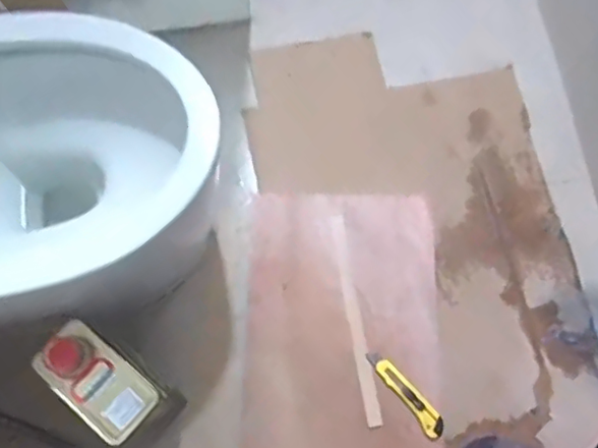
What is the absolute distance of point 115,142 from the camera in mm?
837

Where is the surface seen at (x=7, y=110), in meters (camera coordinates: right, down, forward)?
(-0.422, -0.164, 0.883)

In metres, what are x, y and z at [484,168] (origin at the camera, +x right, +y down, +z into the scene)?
(0.342, -0.102, 1.123)

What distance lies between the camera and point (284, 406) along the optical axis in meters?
0.970

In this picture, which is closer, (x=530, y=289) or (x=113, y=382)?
(x=113, y=382)

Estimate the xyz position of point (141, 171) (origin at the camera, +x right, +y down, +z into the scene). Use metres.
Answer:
(-0.213, -0.071, 0.827)

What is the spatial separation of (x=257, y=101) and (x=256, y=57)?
0.086m

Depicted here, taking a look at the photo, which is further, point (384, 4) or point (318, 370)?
point (384, 4)

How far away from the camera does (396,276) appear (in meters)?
1.047

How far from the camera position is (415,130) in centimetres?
114.5

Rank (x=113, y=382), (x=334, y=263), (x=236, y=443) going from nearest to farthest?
(x=113, y=382) < (x=236, y=443) < (x=334, y=263)

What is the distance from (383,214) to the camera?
3.573 ft

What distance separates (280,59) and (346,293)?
1.567 ft

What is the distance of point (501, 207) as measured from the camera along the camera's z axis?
1.110m

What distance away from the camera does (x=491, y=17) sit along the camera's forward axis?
1.264 meters

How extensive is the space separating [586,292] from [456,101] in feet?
1.364

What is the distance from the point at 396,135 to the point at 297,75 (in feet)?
0.736

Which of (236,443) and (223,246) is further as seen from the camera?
(223,246)

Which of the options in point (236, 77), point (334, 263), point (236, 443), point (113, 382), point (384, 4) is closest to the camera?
point (113, 382)

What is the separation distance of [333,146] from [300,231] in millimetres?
200

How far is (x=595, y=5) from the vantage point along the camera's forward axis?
97.8 centimetres

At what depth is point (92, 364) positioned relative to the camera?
0.800 m

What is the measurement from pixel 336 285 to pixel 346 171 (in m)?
0.230
